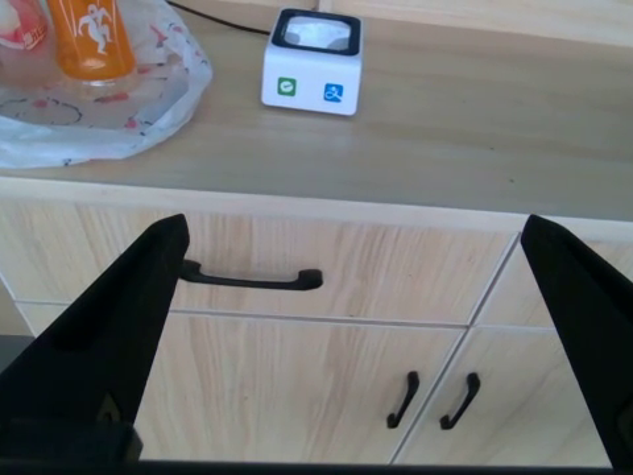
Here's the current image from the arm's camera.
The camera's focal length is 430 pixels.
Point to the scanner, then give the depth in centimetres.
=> (315, 60), 40.6 cm
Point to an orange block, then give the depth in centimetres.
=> I don't see any orange block in this image.
